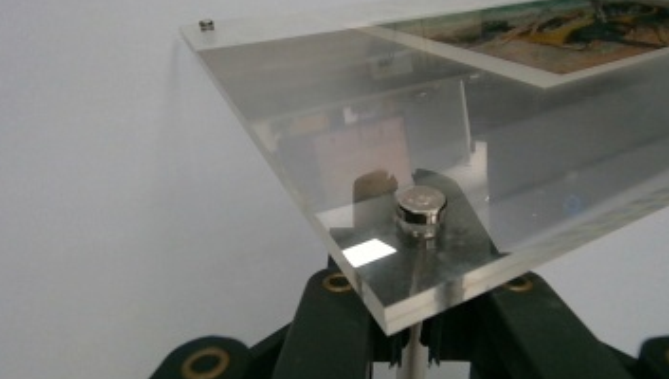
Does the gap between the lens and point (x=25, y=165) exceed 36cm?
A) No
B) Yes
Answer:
A
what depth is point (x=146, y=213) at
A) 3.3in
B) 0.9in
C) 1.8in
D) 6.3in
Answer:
D
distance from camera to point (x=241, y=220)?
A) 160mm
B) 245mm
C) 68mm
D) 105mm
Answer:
A
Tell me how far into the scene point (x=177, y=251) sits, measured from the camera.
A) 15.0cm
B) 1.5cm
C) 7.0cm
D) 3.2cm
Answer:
A
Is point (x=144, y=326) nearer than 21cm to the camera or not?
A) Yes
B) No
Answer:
A
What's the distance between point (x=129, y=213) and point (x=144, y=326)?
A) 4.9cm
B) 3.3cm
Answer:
A
